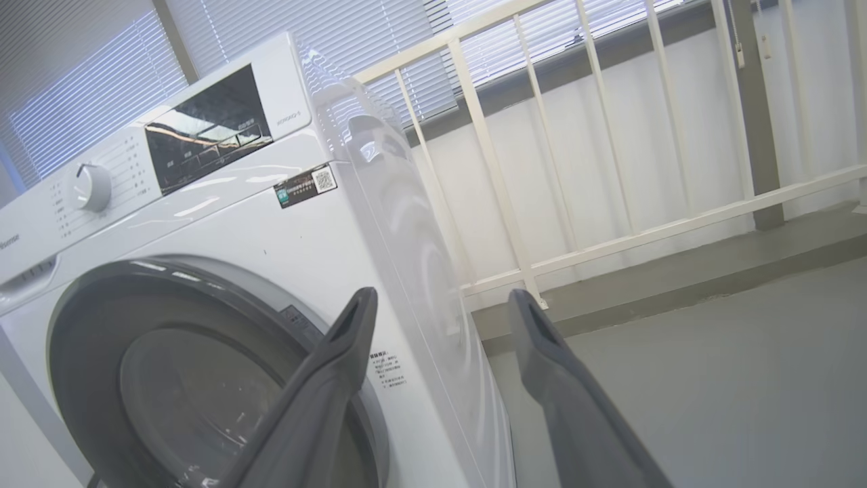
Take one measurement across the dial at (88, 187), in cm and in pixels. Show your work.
Actual size ≈ 5.6 cm
Edges: (88, 163), (88, 210)
Size in the image = 210 - 163 = 47 px
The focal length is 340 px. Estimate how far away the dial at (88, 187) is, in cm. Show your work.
Depth = focal length × actual size / size in the image = 340 × 5.6 / 47 = 40.5 cm
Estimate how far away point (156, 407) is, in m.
0.466
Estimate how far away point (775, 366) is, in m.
0.693
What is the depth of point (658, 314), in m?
1.036
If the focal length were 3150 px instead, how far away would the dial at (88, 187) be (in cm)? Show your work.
Depth = focal length × actual size / size in the image = 3150 × 5.6 / 47 = 375.3 cm
